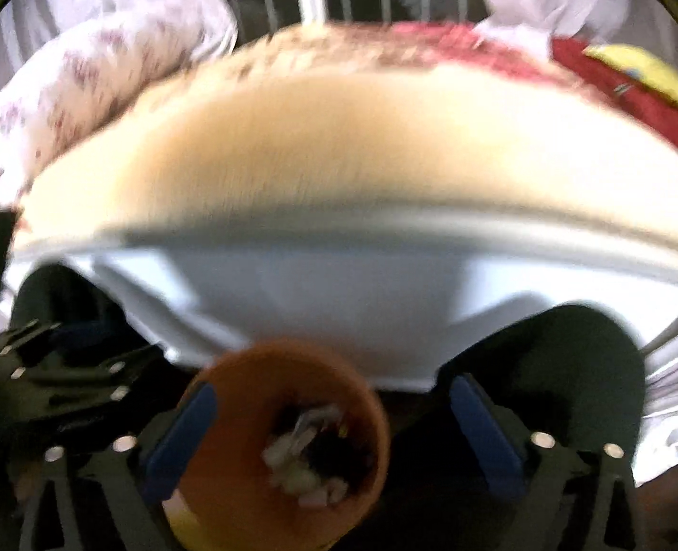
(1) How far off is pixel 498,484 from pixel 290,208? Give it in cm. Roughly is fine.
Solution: That's roughly 16 cm.
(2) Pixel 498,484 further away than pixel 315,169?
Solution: No
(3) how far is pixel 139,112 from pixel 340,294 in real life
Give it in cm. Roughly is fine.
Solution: Looks like 44 cm.
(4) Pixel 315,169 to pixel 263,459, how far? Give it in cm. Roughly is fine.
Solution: Approximately 46 cm.
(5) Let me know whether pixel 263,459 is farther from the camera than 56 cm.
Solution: No
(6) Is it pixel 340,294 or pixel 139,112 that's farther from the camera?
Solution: Pixel 139,112.
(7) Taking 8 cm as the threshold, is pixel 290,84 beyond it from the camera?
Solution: Yes
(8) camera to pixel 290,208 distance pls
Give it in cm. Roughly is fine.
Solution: About 17 cm.
